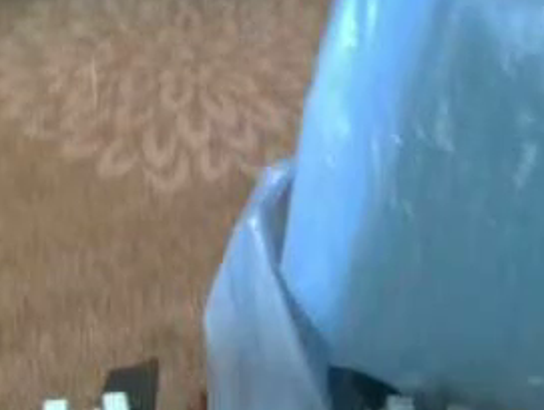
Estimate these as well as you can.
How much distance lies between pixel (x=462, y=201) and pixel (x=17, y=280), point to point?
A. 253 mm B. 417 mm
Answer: B
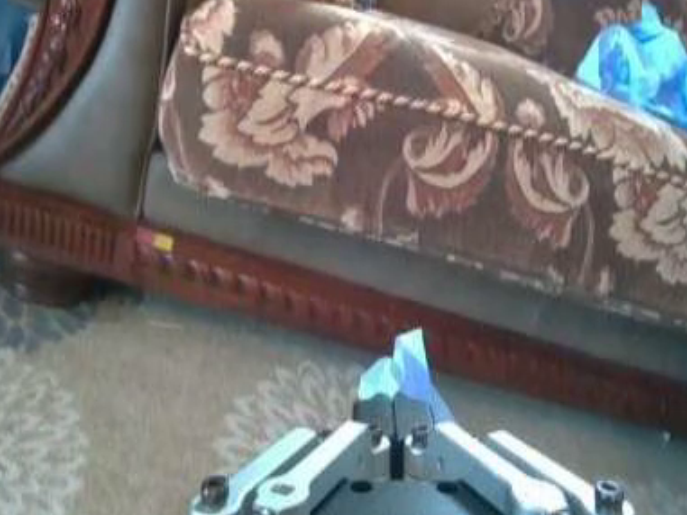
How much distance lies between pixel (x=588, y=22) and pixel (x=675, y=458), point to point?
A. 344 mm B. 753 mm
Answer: B
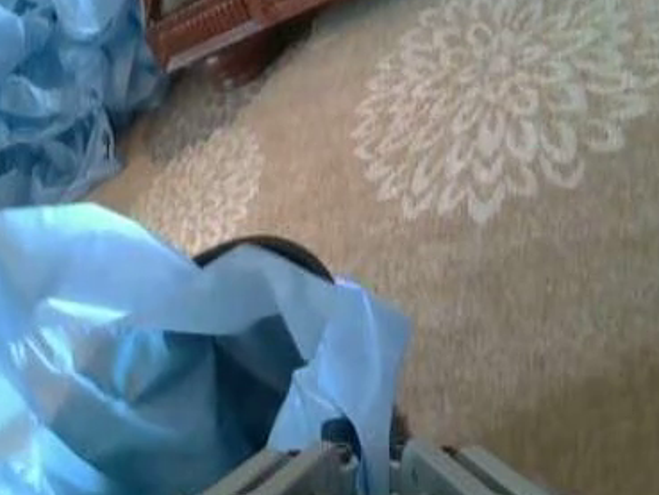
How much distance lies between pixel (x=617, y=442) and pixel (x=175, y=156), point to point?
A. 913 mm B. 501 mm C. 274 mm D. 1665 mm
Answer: A
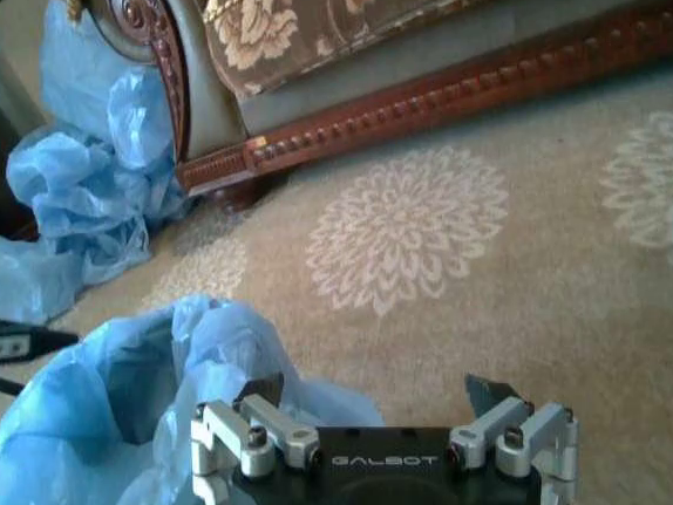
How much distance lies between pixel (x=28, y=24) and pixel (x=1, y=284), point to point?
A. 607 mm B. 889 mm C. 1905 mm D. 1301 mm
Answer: D
